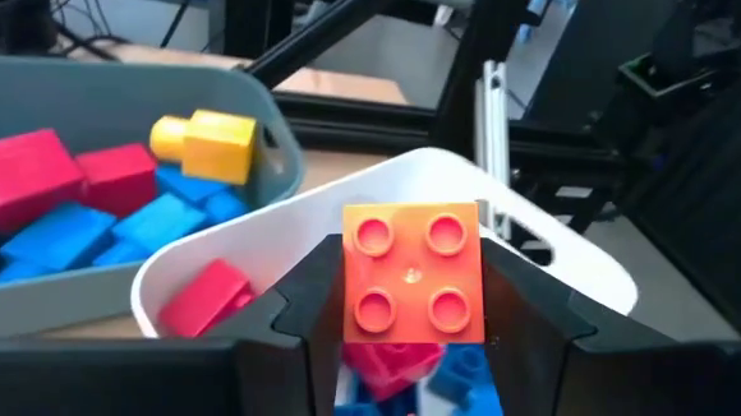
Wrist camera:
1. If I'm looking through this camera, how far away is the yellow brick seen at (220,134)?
Maybe 24.8 centimetres.
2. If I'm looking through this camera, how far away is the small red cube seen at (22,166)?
Maybe 20.4 centimetres.
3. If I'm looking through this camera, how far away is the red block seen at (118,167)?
Maybe 24.2 centimetres.
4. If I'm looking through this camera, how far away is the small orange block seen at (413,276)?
Maybe 9.5 centimetres.
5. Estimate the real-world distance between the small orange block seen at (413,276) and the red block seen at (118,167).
Close to 21.8 centimetres.
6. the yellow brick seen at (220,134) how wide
The yellow brick seen at (220,134): about 4.0 centimetres.
